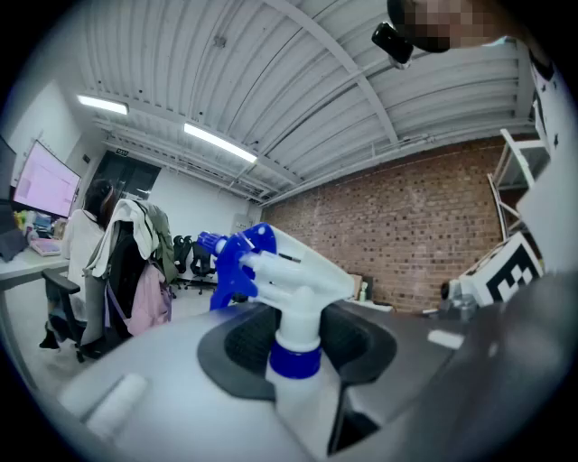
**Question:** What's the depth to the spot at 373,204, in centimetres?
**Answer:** 151.2 cm.

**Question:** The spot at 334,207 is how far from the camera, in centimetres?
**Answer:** Around 194.2 cm.

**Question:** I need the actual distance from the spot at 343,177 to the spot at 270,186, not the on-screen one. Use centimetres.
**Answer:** My estimate is 167.9 cm.

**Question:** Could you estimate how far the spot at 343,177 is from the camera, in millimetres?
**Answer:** Close to 1946 mm.

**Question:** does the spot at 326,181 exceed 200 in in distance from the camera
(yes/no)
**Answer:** No.

